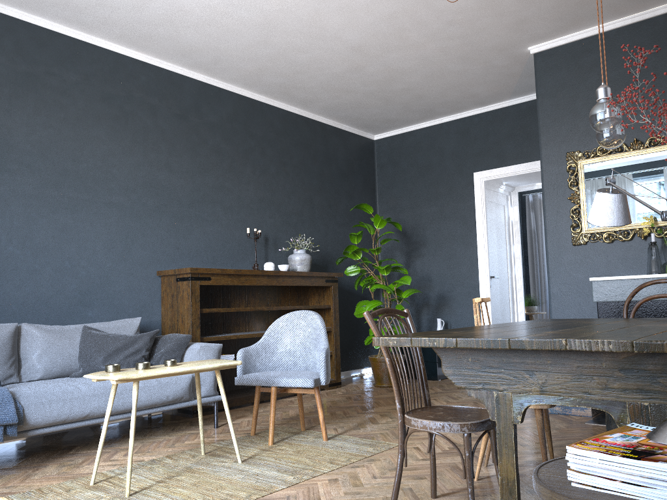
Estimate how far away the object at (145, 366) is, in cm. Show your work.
Edges: (105, 368), (176, 363)
Actual span ≈ 36.4 cm
Span in the image = √((176 - 105)² + (368 - 363)²) = 71 px
Focal length ≈ 580 px
Distance = focal length × actual span / span in the image = 580 × 36.4 / 71 = 297.4 cm
